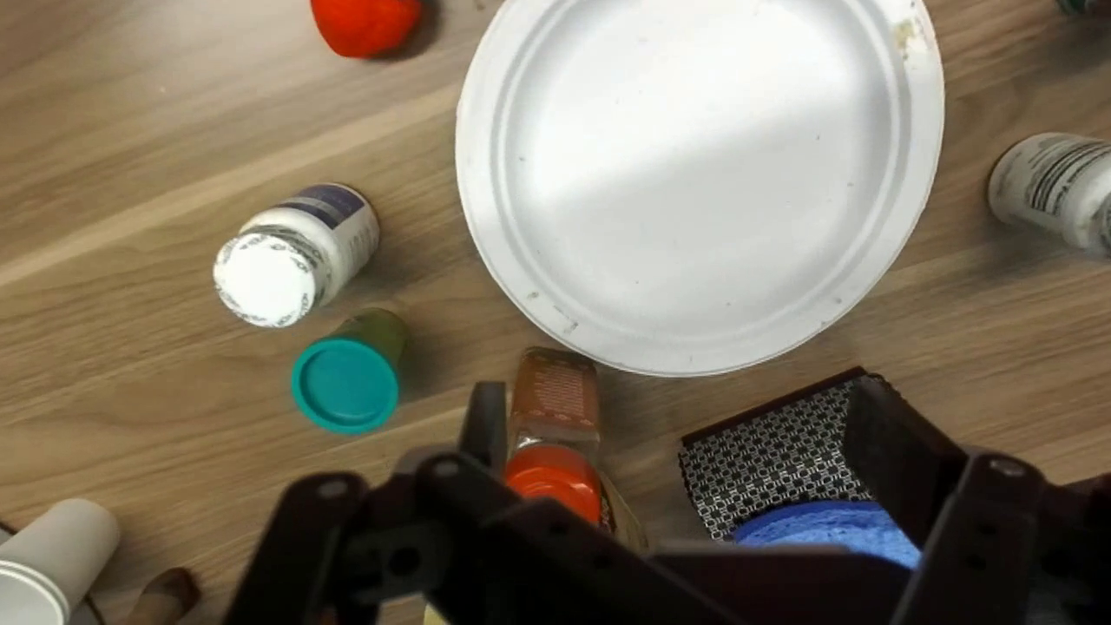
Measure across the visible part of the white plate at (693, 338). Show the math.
Actual size: about 21.7 cm
Edges: (459, 188), (930, 188)
Size in the image = 930 - 459 = 471 px
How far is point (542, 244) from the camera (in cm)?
32.0
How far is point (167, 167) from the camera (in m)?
0.32
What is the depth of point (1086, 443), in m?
0.37
